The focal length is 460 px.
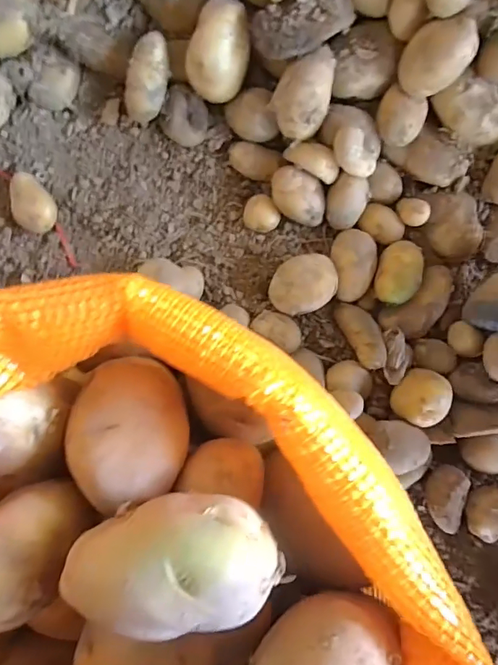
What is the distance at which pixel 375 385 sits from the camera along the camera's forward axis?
503mm

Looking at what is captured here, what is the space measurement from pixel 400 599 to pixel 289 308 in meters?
0.319

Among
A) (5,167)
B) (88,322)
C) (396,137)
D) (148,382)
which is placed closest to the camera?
(88,322)

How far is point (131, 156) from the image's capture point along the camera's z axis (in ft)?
1.732

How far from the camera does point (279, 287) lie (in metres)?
0.472

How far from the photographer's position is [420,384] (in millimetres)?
458

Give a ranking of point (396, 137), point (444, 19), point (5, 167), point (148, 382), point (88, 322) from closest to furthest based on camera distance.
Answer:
1. point (88, 322)
2. point (148, 382)
3. point (444, 19)
4. point (396, 137)
5. point (5, 167)

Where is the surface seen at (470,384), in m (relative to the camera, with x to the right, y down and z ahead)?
(0.232, 0.054, 0.478)

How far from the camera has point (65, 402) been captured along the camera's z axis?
0.799ft

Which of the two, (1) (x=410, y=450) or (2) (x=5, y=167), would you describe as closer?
(1) (x=410, y=450)

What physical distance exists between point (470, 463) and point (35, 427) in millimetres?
454

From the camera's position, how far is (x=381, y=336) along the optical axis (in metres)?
0.486

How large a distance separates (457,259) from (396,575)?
0.426 metres

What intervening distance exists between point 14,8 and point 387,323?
1.645ft

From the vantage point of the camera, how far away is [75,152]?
0.521 metres

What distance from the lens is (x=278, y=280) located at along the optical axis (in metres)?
0.474

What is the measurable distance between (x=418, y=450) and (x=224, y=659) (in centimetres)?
30.1

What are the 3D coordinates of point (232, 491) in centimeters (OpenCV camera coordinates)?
(-0.8, 7.7, 22.1)

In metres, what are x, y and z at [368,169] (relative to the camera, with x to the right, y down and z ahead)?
(0.120, -0.165, 0.460)

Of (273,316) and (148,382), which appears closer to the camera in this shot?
(148,382)

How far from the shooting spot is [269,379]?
183 millimetres

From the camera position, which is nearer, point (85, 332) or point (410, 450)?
point (85, 332)

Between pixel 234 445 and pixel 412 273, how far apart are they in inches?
12.46
